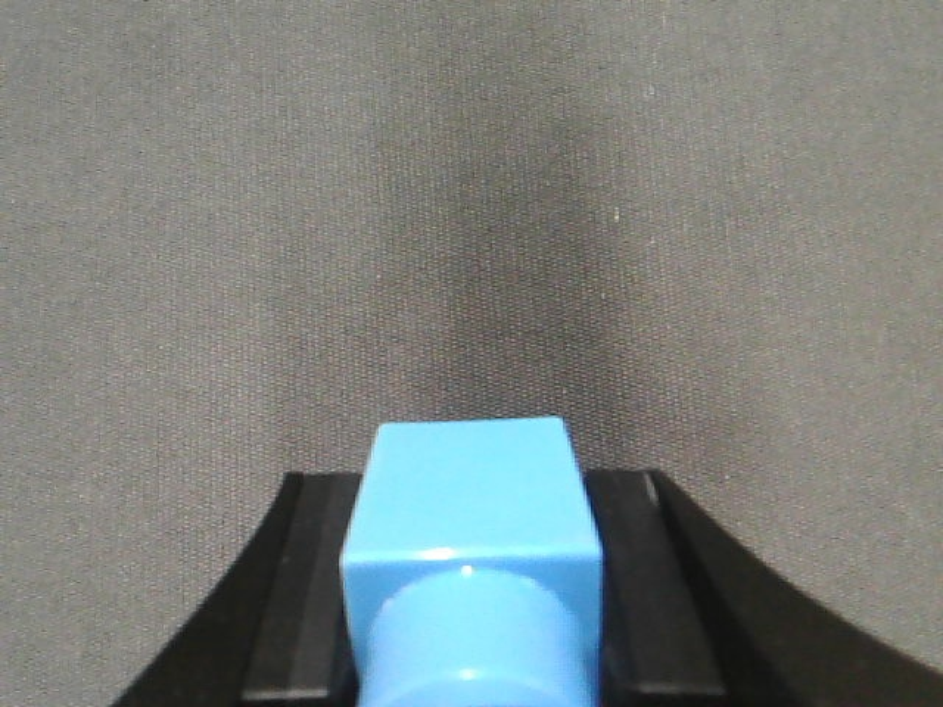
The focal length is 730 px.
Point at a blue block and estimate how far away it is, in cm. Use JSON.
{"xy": [473, 553], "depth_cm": 7.7}
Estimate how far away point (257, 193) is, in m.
0.261
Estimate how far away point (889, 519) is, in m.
0.232
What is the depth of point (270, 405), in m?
0.248
